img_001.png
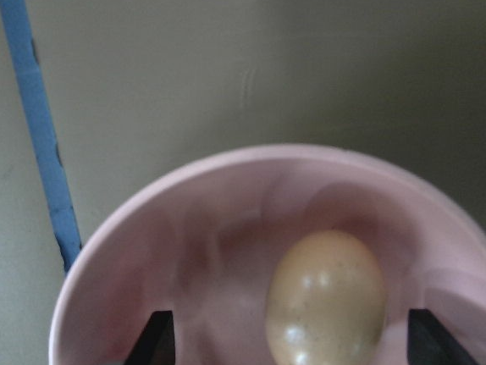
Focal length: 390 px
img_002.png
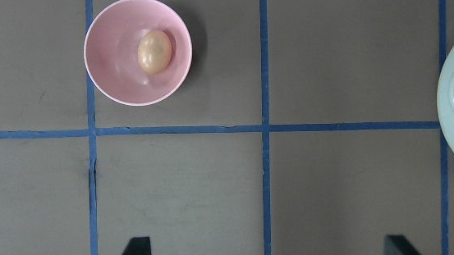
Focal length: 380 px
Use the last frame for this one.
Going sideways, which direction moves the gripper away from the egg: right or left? right
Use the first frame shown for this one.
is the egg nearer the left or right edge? right
